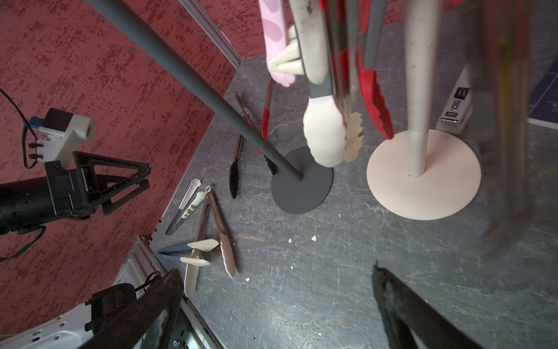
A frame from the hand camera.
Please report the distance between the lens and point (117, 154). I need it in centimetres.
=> About 59.7 cm.
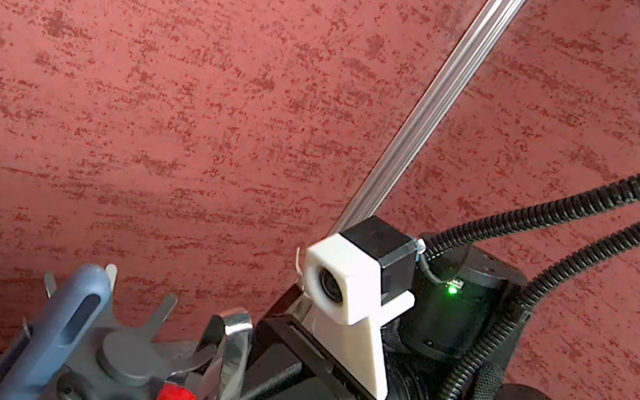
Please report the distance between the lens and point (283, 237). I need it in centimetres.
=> About 92.4 cm.
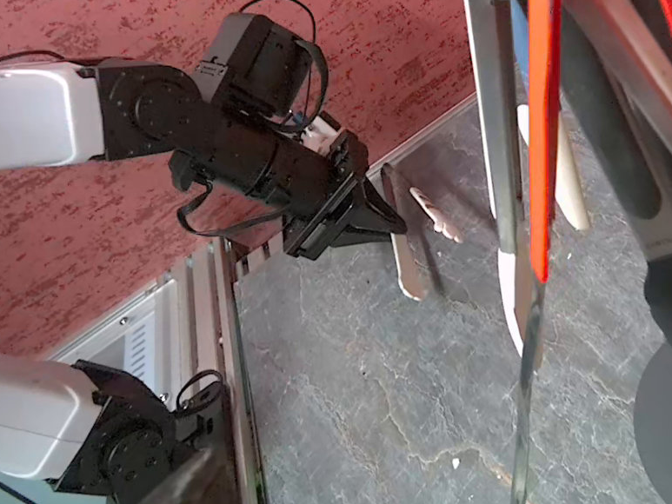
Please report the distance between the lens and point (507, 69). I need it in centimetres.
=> About 15.9 cm.
